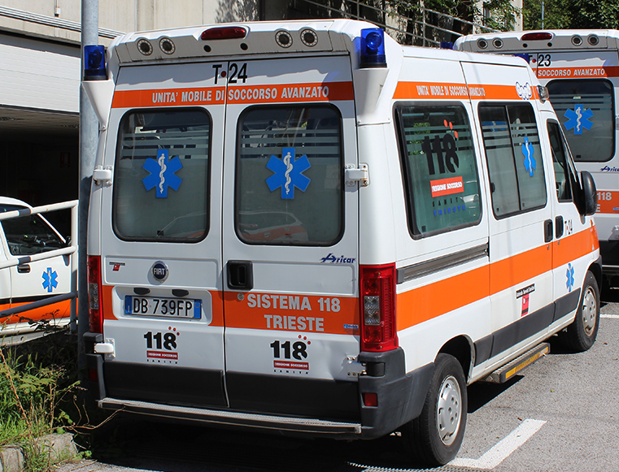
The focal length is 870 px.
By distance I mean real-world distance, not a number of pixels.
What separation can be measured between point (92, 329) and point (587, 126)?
19.8ft

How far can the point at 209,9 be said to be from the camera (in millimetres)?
17717

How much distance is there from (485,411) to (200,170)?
2.93 m

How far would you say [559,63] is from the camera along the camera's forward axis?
30.5 feet

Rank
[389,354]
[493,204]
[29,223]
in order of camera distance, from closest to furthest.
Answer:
[389,354]
[493,204]
[29,223]

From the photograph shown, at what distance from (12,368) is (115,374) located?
96 cm

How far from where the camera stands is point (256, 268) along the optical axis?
503 cm

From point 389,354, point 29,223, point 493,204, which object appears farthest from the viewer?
point 29,223

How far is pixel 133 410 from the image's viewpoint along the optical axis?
17.7 ft

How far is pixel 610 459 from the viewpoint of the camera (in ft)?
18.0

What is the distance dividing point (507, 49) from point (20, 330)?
5835 millimetres

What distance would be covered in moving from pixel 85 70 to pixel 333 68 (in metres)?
1.72

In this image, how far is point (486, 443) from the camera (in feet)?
19.2

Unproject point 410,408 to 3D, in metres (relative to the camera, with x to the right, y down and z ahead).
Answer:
(0.58, 0.99, 5.02)

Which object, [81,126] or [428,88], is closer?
[428,88]

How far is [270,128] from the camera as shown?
198 inches

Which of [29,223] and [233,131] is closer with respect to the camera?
[233,131]

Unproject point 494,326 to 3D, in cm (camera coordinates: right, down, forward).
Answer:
(129, 63, 606)

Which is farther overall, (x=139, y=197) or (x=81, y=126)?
(x=81, y=126)

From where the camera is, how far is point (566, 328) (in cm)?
796

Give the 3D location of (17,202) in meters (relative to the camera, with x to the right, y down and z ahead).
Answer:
(-2.82, -0.32, 8.46)

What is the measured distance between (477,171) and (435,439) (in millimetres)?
1791

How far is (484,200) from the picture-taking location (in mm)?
5873
